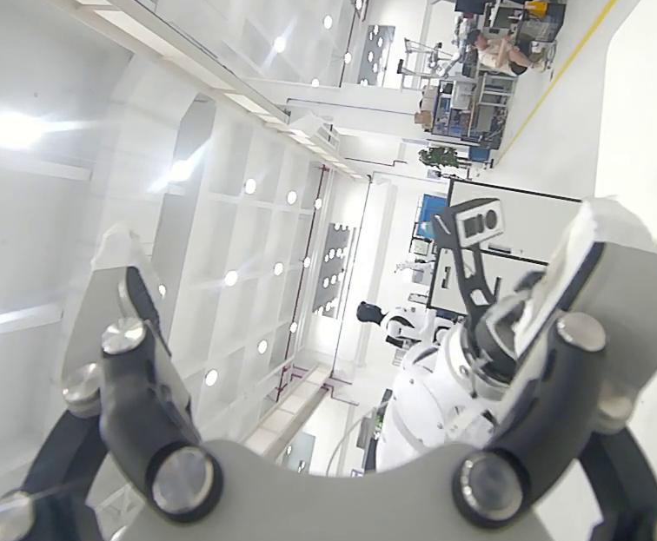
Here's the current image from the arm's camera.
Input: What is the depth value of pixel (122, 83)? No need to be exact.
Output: 12 ft
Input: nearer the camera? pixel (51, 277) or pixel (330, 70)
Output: pixel (51, 277)
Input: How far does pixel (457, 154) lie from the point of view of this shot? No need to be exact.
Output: 20 ft
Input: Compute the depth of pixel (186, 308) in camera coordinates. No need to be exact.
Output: 19 ft
